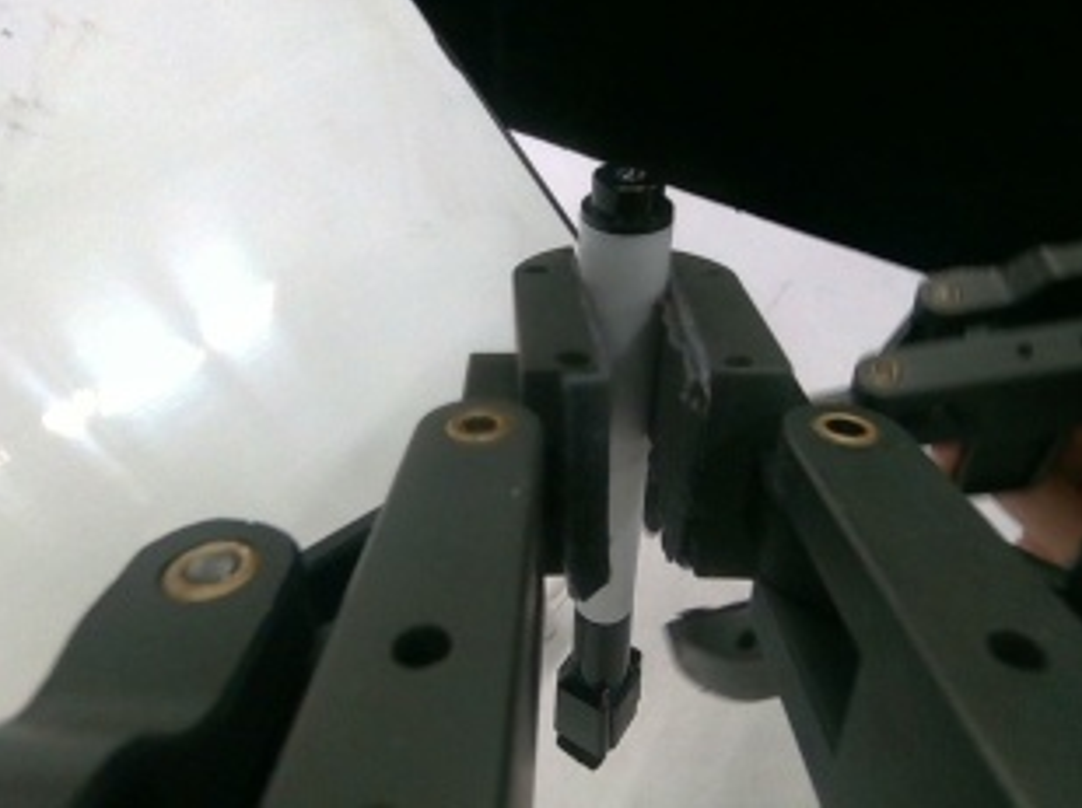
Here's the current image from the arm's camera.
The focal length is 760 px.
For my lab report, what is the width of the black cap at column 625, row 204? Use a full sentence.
Side to side, the width of the black cap at column 625, row 204 is about 1.1 centimeters.
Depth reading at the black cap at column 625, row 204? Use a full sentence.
Along the camera's viewing axis, the black cap at column 625, row 204 is 10.1 centimeters out.
